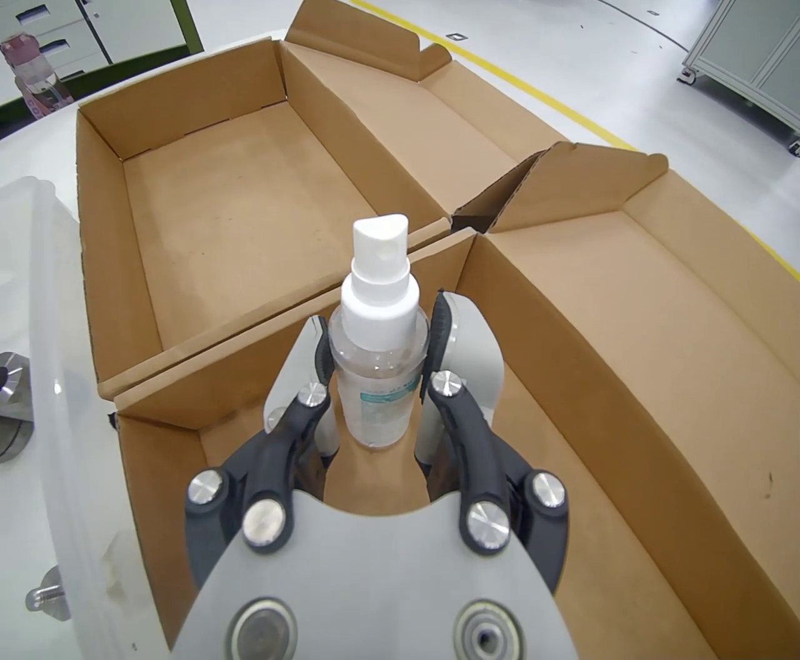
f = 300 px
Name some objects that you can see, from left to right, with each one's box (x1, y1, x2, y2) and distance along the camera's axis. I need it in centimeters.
1. brown cardboard box: [77, 0, 562, 398]; 28.5 cm
2. brown cardboard box: [116, 143, 800, 658]; 15.6 cm
3. metal cylindrical part: [466, 501, 511, 550]; 5.5 cm

